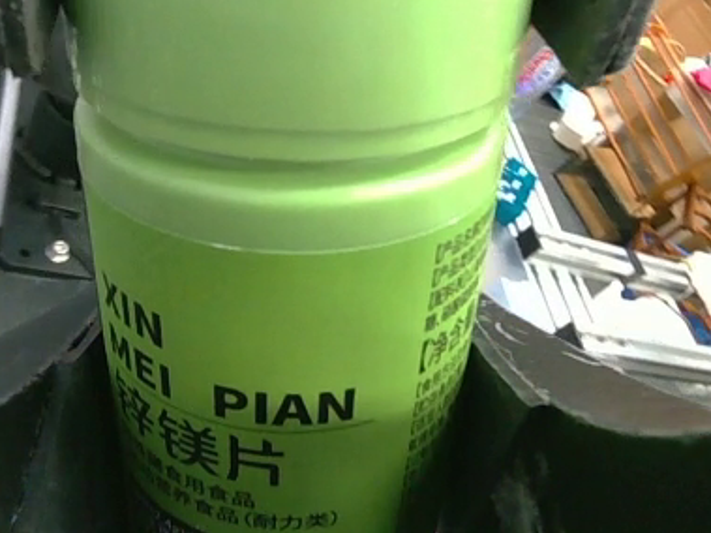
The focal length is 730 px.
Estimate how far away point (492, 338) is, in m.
0.098
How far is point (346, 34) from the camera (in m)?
0.064
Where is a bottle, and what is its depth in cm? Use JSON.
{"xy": [256, 259], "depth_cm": 7.4}
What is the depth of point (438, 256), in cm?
8.0
